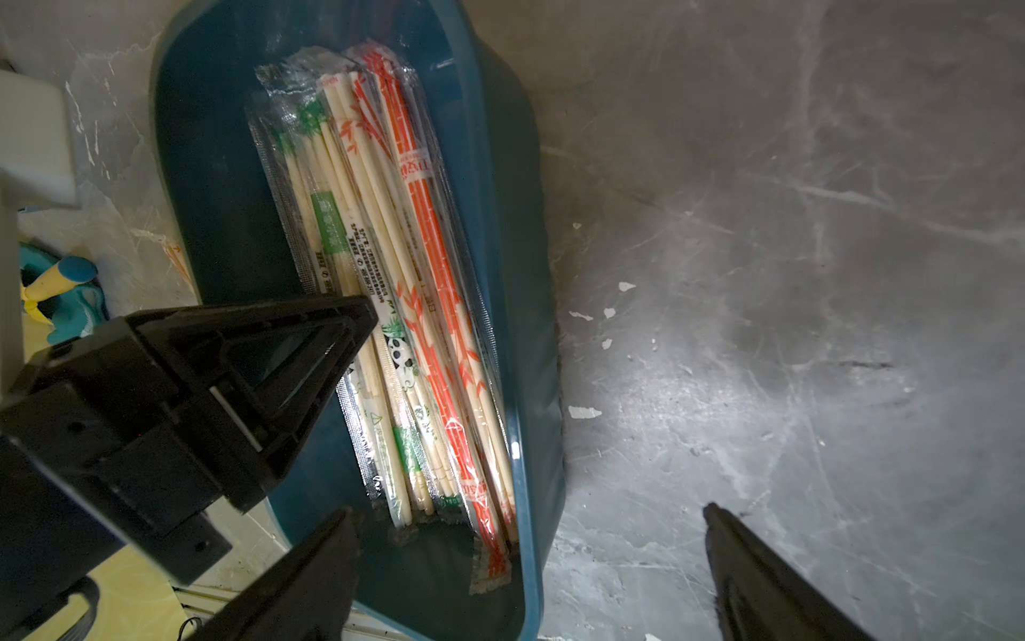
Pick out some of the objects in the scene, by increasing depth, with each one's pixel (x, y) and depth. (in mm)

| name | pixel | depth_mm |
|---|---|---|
| wrapped disposable chopsticks | [357, 132] | 155 |
| wrapped disposable chopsticks | [381, 423] | 207 |

